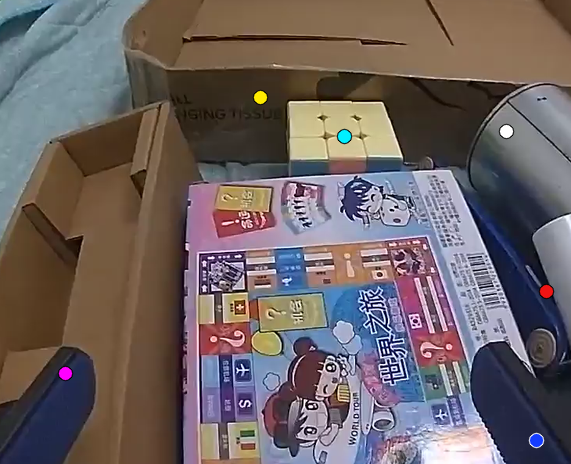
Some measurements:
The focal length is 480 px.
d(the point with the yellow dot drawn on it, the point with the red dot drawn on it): 208 mm
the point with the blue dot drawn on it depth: 78 mm
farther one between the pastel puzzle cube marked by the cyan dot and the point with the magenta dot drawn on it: the pastel puzzle cube marked by the cyan dot
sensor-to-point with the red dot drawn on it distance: 230 mm
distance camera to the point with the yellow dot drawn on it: 300 mm
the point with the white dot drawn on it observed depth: 276 mm
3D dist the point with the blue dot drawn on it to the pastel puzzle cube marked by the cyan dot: 212 mm
